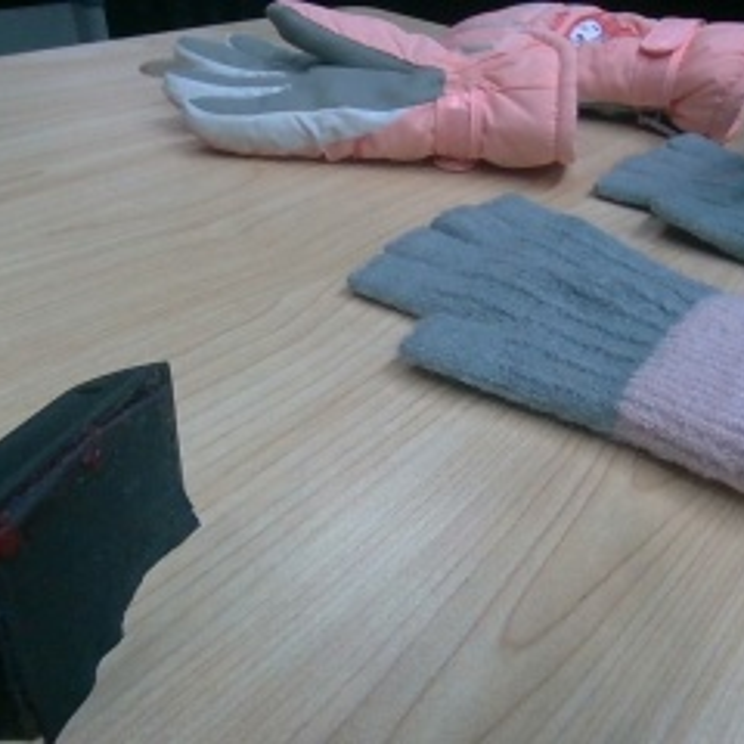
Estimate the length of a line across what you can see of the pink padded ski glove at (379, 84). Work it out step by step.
Actual size: about 20.2 cm
Edge pixels: (172, 70), (574, 98)
Size in pixels = sqrt((574 - 172)^2 + (98 - 70)^2) = 403 px
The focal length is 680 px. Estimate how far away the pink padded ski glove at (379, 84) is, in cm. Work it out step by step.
Depth = focal length * actual size / size in pixels = 680 * 20.2 / 403 = 34.1 cm
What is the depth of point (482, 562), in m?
0.15
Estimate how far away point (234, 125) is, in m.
0.31
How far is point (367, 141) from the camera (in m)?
0.31
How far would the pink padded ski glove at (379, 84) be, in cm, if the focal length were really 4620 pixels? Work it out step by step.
Depth = focal length * actual size / size in pixels = 4620 * 20.2 / 403 = 231.6 cm
